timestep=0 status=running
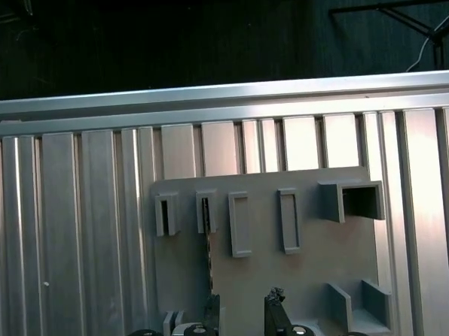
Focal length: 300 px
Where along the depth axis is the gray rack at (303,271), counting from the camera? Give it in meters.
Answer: 0.279 metres
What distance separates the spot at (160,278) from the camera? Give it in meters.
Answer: 0.278 metres
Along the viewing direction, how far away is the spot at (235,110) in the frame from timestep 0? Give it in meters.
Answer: 0.292 metres
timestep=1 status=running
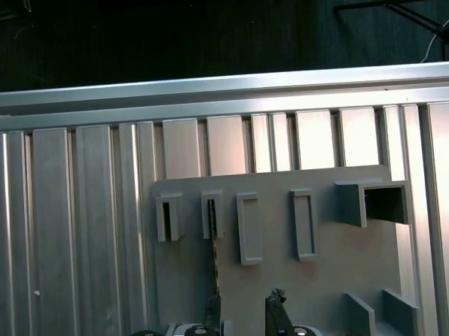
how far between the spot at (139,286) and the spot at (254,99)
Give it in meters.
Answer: 0.194 metres
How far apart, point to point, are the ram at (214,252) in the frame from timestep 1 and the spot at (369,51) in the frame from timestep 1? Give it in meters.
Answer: 1.101 metres
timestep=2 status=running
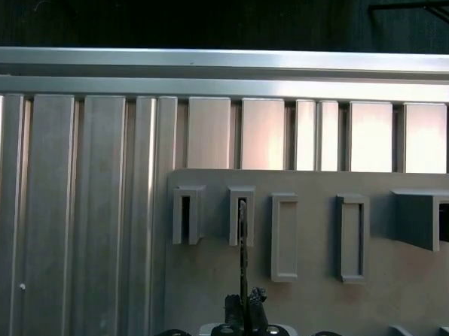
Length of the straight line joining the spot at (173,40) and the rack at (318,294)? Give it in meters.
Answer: 0.998 metres
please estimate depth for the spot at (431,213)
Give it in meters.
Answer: 0.175 metres
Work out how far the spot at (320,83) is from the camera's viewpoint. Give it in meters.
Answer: 0.222 metres
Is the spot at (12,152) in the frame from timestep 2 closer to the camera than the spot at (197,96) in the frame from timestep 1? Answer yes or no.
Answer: Yes
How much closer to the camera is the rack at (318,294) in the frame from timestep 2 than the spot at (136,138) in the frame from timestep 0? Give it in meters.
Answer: 0.083 metres
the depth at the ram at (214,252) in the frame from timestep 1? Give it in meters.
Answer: 0.248 metres
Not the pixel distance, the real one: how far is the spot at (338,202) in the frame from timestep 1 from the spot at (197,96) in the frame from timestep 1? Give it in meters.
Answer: 0.154 metres
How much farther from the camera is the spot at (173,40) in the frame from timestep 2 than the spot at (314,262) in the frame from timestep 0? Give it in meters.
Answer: 0.744 metres
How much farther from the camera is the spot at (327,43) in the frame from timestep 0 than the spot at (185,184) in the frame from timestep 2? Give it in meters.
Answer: 0.896 metres
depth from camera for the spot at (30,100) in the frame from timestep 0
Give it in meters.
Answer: 0.290 metres
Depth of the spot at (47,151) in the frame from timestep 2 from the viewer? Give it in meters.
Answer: 0.220 metres
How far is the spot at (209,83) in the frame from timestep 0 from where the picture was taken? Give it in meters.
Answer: 1.090 metres
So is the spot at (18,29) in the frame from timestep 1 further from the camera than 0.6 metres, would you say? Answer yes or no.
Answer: Yes
